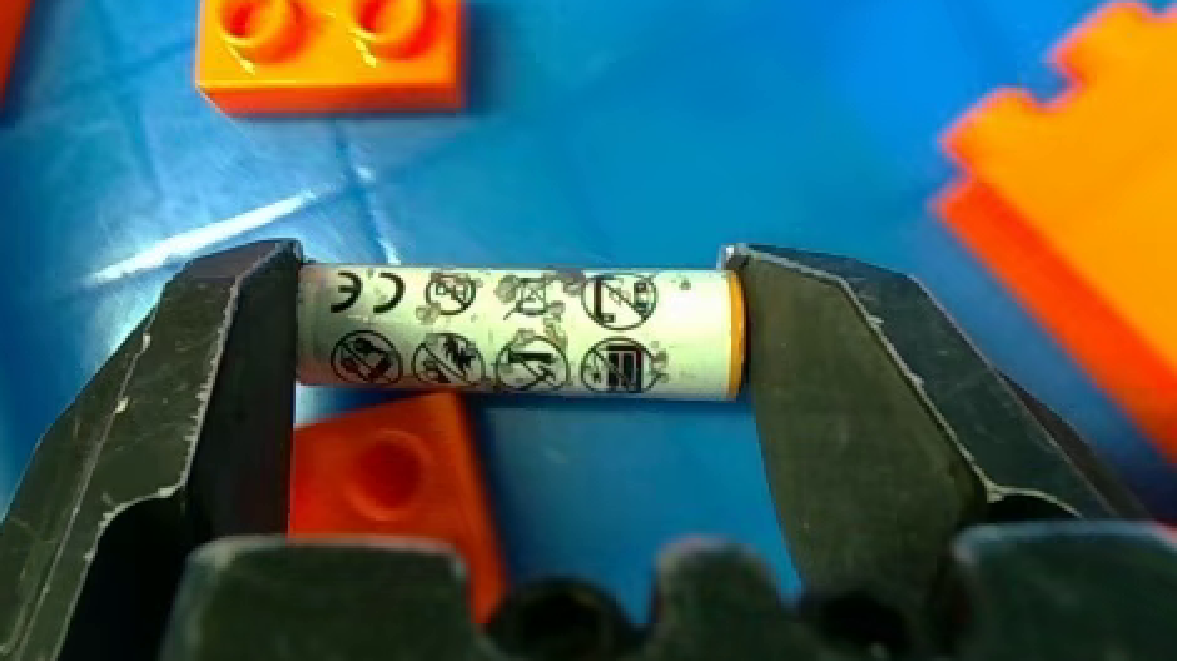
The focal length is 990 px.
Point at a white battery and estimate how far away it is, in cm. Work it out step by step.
Pixel: (517, 331)
Edges: (298, 329), (741, 334)
Span in the image = sqrt((741 - 298)^2 + (334 - 329)^2) = 443 px
Actual span: about 4.9 cm
Distance = focal length * actual span / span in the image = 990 * 4.9 / 443 = 11.0 cm
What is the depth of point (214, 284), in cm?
9.2
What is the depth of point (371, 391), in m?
0.12
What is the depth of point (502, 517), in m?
0.11
